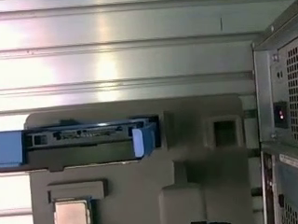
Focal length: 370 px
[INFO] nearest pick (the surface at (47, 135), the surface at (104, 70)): surface at (47, 135)
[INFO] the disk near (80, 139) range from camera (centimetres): 22.9
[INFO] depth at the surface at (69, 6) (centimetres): 38.9
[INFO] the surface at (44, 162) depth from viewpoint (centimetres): 22.9
